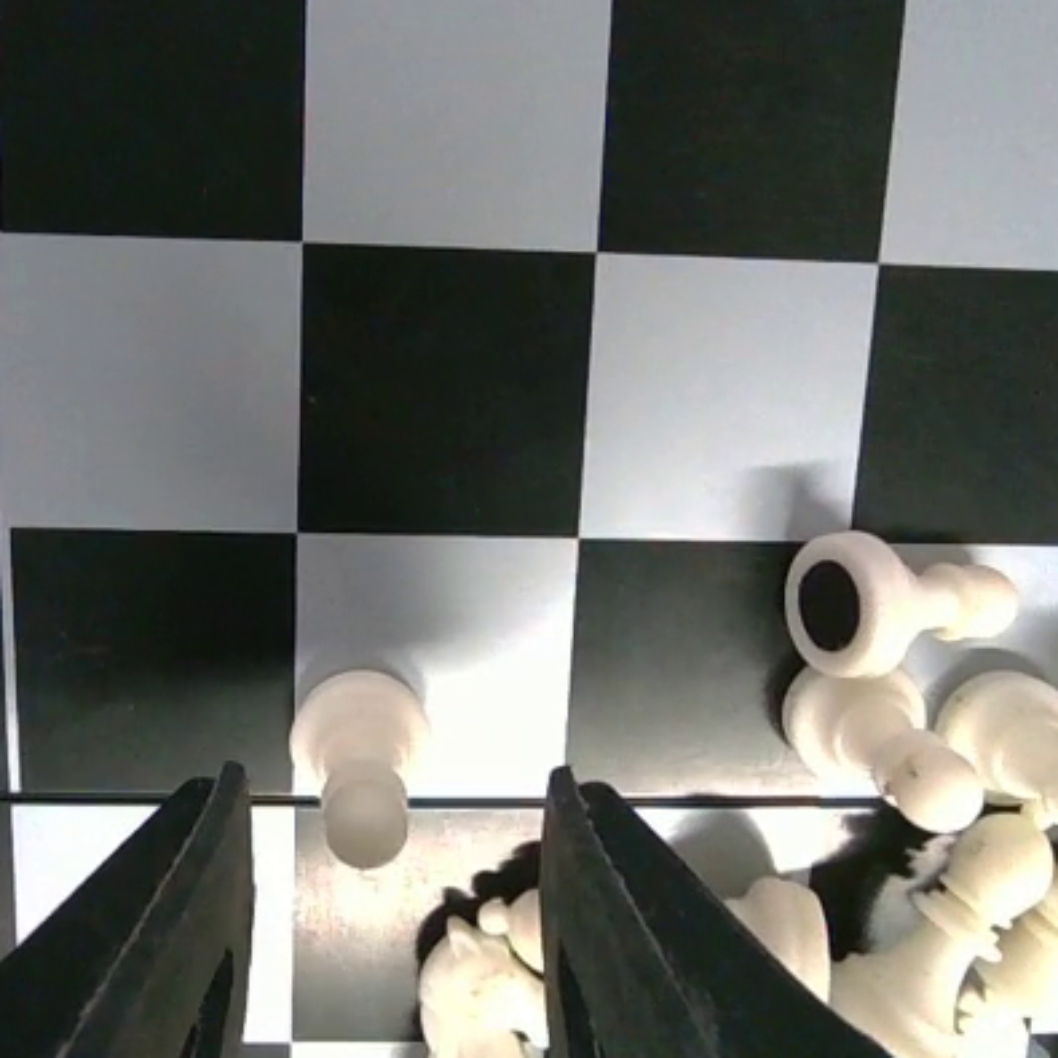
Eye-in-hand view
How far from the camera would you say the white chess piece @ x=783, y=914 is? 11.5 centimetres
